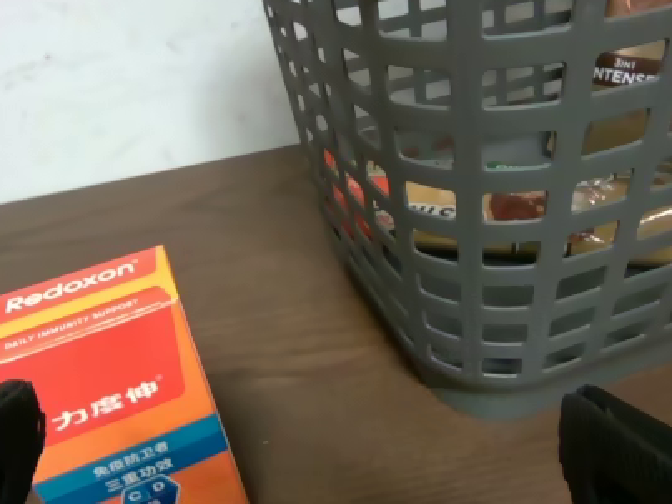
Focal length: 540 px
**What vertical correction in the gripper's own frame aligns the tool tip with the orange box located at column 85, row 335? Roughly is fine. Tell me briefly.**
Shift 33 mm down.

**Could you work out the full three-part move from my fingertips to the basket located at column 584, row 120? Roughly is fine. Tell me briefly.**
Travel 90 mm right, 26 mm up and 96 mm forward.

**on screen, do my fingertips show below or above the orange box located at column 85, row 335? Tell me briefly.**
In the picture, the fingertips are below the orange box located at column 85, row 335.

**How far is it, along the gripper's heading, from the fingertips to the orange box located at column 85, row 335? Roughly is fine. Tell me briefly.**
64 mm from the fingertips.

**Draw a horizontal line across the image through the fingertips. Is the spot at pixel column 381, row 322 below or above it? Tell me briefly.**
The spot at pixel column 381, row 322 appears above the fingertips in the image.

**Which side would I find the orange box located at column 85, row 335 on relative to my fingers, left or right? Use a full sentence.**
It's left for the orange box located at column 85, row 335.

